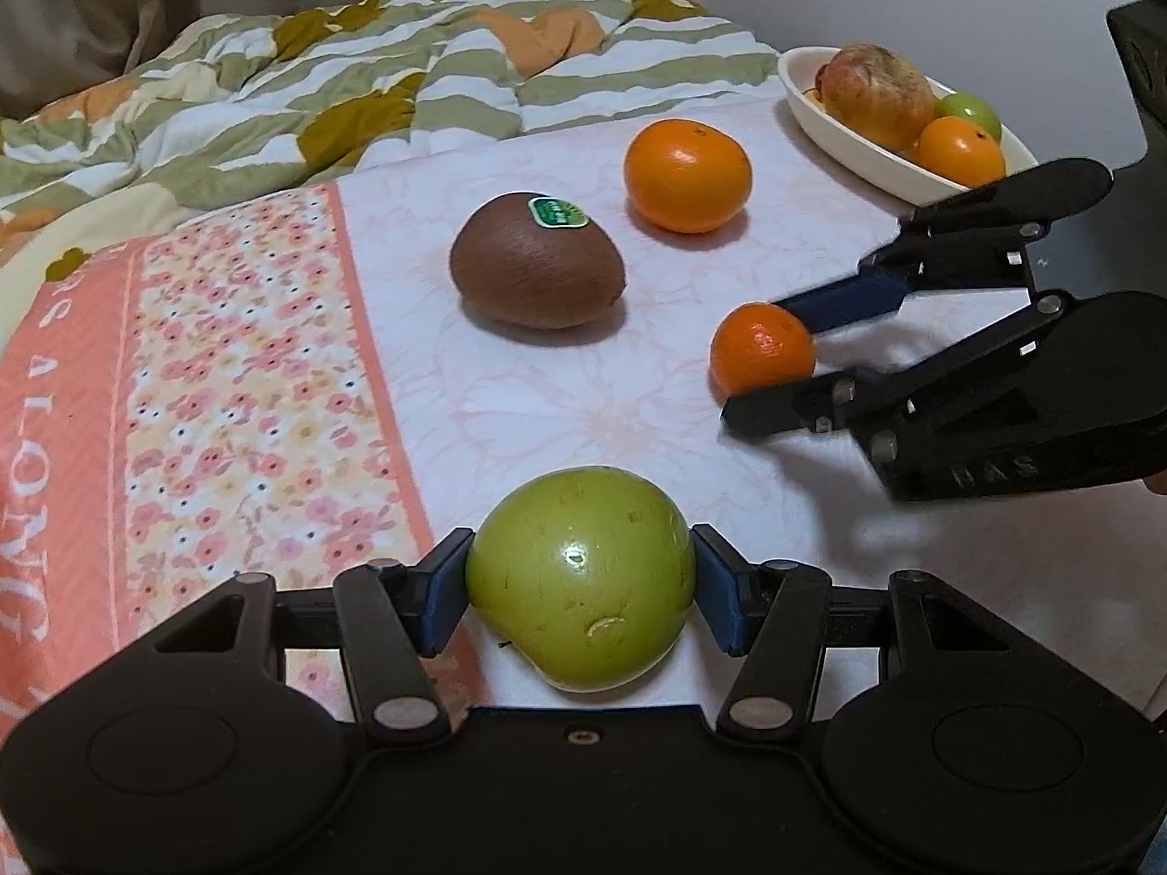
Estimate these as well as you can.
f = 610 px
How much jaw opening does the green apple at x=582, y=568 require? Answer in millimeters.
Somewhere near 50 mm.
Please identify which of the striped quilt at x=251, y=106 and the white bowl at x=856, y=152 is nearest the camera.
The nearer one is the white bowl.
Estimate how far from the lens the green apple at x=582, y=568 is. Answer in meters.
Its depth is about 0.121 m.
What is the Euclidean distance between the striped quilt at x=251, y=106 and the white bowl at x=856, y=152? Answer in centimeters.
About 76.2 cm apart.
